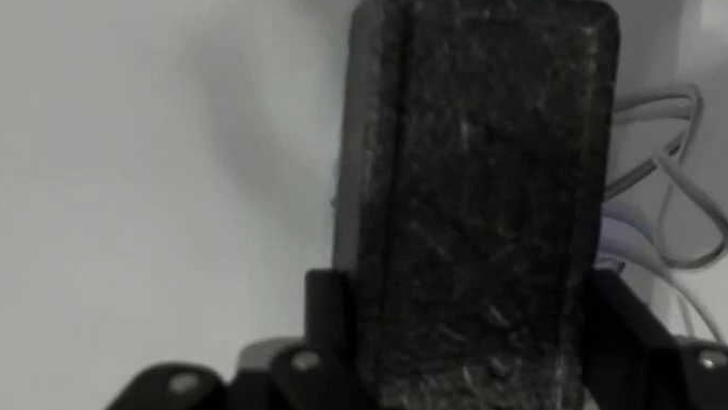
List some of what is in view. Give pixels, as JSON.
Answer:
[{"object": "grey looped scribbles", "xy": [688, 189]}]

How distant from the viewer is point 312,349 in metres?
0.126

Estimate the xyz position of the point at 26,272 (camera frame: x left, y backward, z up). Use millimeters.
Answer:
(86, -197, -17)

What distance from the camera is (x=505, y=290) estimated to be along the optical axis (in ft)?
0.506

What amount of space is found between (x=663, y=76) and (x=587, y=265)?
6.2cm

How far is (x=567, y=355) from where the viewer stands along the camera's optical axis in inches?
6.18

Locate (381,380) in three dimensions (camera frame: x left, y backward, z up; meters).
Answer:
(-0.003, -0.152, -0.034)

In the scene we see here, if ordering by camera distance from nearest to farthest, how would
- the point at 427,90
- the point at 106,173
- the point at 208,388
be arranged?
the point at 208,388 < the point at 427,90 < the point at 106,173

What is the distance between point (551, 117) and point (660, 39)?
0.056 metres

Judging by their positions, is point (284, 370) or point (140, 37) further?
point (140, 37)

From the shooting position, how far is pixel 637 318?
0.471 feet

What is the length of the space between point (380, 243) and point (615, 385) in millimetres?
50

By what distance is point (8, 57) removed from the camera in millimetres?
186

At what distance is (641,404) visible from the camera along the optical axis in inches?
5.35

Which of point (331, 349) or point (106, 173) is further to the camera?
point (106, 173)

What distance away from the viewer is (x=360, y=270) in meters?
0.150

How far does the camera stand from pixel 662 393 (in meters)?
0.128

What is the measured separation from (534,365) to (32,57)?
0.440 feet
